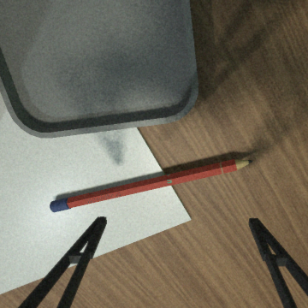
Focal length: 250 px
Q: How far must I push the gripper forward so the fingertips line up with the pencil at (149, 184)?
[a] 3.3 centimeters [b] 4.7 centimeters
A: a
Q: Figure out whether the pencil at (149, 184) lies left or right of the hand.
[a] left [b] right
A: a
